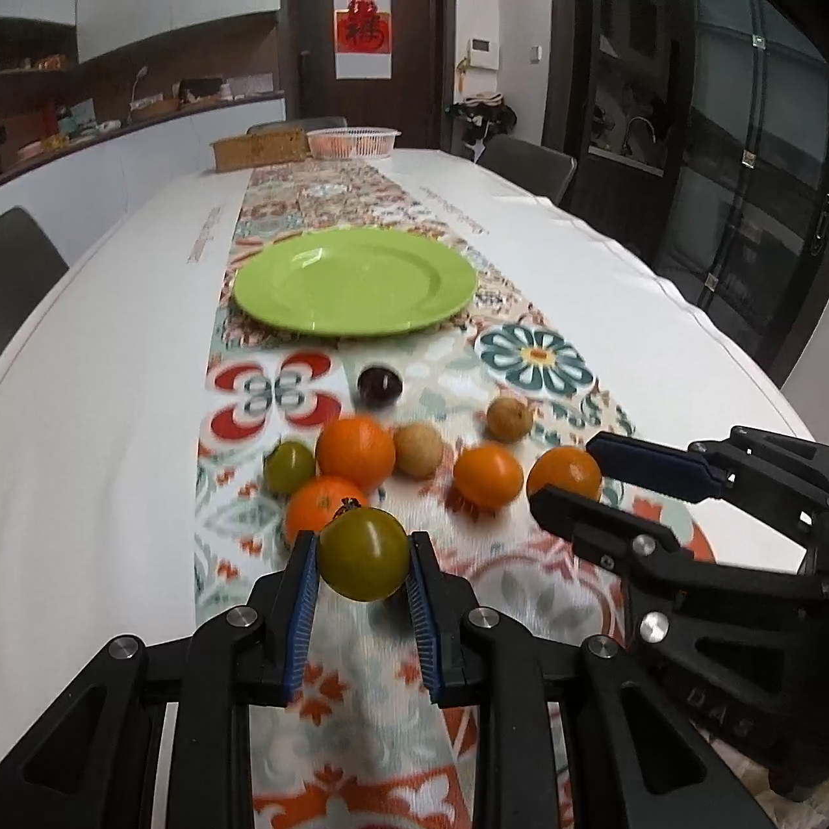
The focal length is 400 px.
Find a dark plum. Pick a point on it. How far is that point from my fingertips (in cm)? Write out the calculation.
Where the fingertips would meet: pixel (361, 545), depth ≈ 13.1 cm
Dark plum: pixel (380, 386), depth ≈ 23.4 cm
Ahead = object depth − fingertip depth = 23.4 − 13.1 = 10.3 cm
Right of the fingertips ≈ 1.1 cm
Down from the fingertips ≈ -6.7 cm
Straight-line distance = √(ahead² + right² + down²) = √(10.3² + 1.1² + (-6.7)²) = 12.3 cm
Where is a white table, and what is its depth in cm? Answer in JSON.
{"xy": [74, 389], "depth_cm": 27.4}
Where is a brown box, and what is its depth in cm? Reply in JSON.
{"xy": [257, 148], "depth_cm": 84.1}
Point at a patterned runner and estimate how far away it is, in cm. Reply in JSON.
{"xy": [496, 363], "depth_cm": 27.6}
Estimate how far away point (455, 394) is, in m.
0.255
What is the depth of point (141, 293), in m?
0.378
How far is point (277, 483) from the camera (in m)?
0.193
